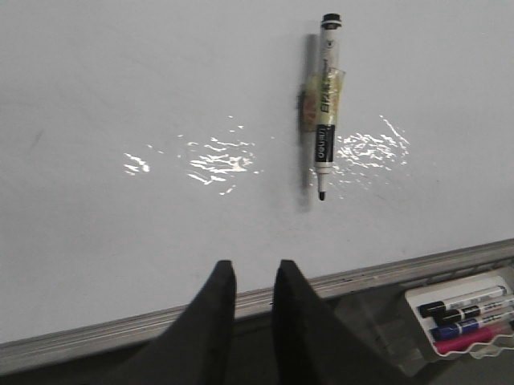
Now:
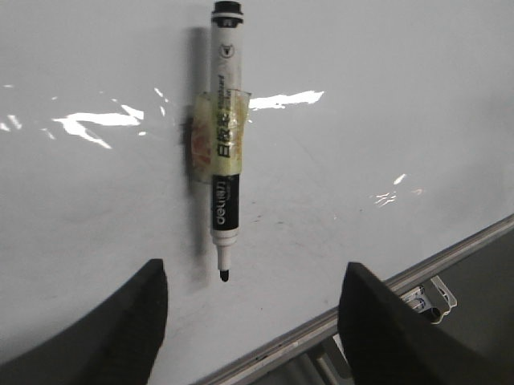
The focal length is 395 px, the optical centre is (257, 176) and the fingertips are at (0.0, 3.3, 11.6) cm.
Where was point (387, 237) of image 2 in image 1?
[463, 211]
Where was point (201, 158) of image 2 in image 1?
[310, 115]
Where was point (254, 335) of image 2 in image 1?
[342, 260]
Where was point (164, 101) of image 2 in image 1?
[287, 80]
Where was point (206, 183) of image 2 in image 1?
[312, 131]
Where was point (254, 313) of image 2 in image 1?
[343, 242]
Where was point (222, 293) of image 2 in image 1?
[319, 219]
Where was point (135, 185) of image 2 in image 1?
[266, 132]
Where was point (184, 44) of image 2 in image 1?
[302, 45]
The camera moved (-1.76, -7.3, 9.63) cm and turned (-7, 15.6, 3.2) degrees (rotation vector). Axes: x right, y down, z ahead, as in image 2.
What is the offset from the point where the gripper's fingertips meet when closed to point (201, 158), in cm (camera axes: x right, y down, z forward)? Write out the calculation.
In image 1: (310, 115)
Lens distortion: small
With the camera's turn undone = (310, 115) rotated by (7, -15.6, -3.2) degrees = (197, 64)
Parallax in y = 64 - 158 = -94 px
Pixels from centre = 64 - 176 = -112 px
Depth = (focal length * move down - pixels from centre * move ahead) / parallax = (395 * (-7.3) - (-112) * 9.63) / (-94) = (-2883.5 - (-1078.56)) / (-94) = -1804.94 / (-94) = 19.2 cm
Right of the camera = (x - centre x) * depth / focal length = (201 - 257) * 19.2 / 395 = -2.7 cm
Down from the camera = (y - centre y) * depth / focal length = (158 - 176) * 19.2 / 395 = -0.9 cm
From the fingertips = (right, down, depth) - fingertips = (-2.7, -0.9, 19.2) - (0.0, 3.3, 11.6) = (-2.7, -4.2, 7.6) cm
Between the fingers? no
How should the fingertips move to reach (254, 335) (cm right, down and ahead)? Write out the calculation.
In image 1: (342, 260)
Lens distortion: small
With the camera's turn undone = (342, 260) rotated by (7, -15.6, -3.2) degrees = (236, 207)
Parallax in y = 207 - 335 = -128 px
Pixels from centre = 207 - 176 = 31 px
Depth = (focal length * move down - pixels from centre * move ahead) / parallax = (395 * (-7.3) - 31 * 9.63) / (-128) = (-2883.5 - 298.53) / (-128) = -3182.03 / (-128) = 24.9 cm
Right of the camera = (x - centre x) * depth / focal length = (254 - 257) * 24.9 / 395 = -0.2 cm
Down from the camera = (y - centre y) * depth / focal length = (335 - 176) * 24.9 / 395 = 10.0 cm
From the fingertips = (right, down, depth) - fingertips = (-0.2, 10.0, 24.9) - (0.0, 3.3, 11.6) = (-0.2, 6.7, 13.3) cm
Between the fingers? no
